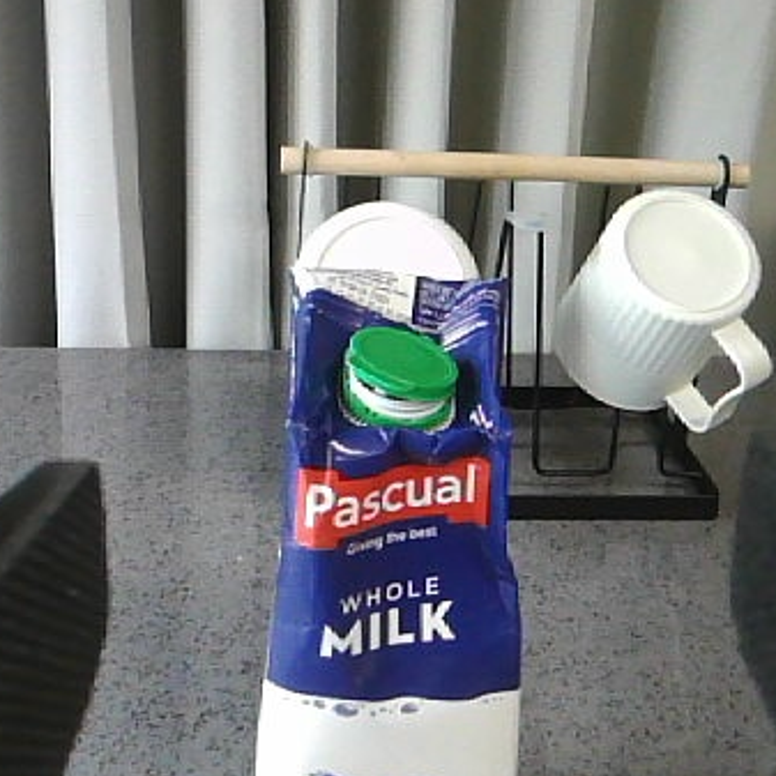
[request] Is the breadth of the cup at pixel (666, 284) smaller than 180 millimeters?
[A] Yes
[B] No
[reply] [A]
